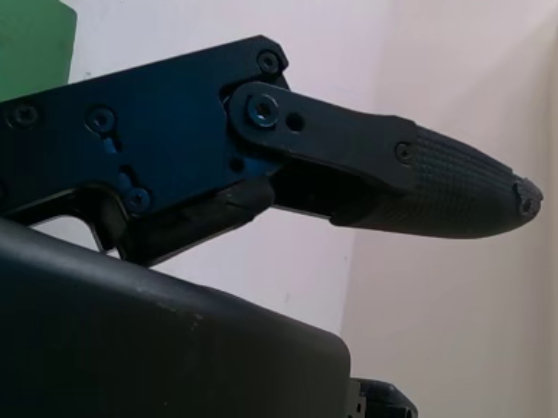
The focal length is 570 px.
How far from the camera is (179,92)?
91 millimetres

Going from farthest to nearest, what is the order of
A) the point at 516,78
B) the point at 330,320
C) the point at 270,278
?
the point at 516,78, the point at 330,320, the point at 270,278

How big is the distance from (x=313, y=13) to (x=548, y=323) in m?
0.52

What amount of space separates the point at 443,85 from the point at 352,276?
368 mm

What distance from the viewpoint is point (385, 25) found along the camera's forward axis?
2.616ft

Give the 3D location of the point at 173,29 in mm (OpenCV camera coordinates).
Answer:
(-58, -99, 312)

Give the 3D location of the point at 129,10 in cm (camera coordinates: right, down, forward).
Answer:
(-7.3, -9.6, 27.6)

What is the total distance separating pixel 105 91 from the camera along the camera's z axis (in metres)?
0.09

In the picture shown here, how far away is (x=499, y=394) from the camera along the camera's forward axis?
2.399 ft

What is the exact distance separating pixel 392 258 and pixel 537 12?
51.7 cm

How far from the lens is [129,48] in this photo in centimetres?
27.8

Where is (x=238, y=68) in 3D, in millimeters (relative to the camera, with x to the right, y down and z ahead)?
(-7, -24, 96)

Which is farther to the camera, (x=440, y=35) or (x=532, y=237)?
(x=440, y=35)

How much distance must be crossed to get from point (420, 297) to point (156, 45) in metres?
0.59

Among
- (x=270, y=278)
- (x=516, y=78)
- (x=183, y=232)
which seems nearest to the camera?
(x=183, y=232)

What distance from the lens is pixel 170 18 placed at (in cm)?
31.0

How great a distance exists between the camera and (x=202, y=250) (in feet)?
1.17

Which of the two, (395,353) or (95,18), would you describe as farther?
(395,353)

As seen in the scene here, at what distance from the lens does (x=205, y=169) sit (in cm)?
9.0

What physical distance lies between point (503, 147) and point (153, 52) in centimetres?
71.9

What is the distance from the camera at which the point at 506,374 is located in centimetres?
73.7

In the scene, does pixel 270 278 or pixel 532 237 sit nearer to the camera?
pixel 270 278

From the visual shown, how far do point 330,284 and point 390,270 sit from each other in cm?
20.5
